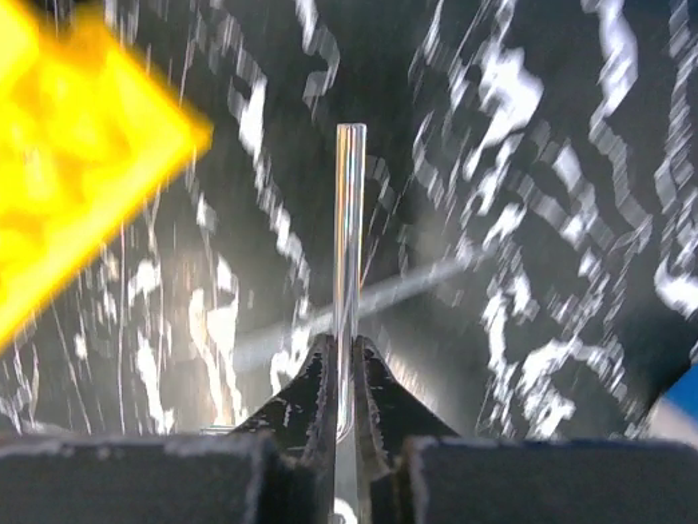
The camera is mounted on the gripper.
What's the distance to pixel (649, 304) from the camera position in cm? A rough figure will do. Number only.
Answer: 27
What's the distance to pixel (690, 207) from the camera position in cm? A rough figure will do. Number only.
Answer: 26
What's the distance to pixel (183, 288) from the camera position in cm? A rough figure will do. Number only.
Answer: 28
What's the distance to pixel (123, 255) from the camera position in cm? A rough figure will do. Number only.
Answer: 28
